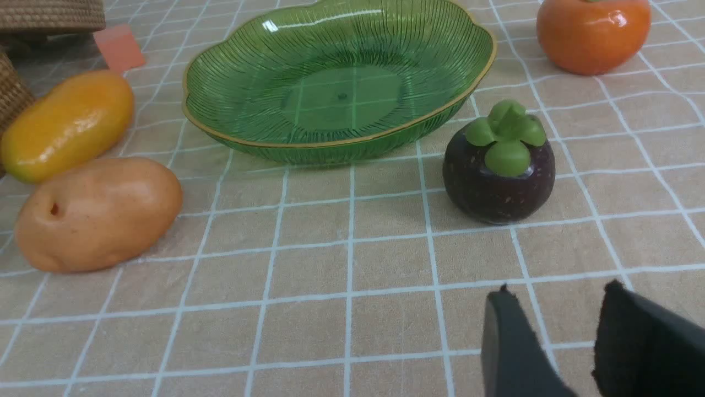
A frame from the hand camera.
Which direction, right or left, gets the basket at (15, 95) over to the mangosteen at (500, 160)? right
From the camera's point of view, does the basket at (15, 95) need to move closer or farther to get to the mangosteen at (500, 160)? closer
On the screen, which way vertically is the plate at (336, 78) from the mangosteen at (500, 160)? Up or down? up
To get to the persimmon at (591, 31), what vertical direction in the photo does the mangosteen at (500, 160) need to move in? up
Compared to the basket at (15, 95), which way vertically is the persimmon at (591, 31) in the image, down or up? up
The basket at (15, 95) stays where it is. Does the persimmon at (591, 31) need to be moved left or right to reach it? left
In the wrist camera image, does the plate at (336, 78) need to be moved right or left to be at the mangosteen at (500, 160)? right
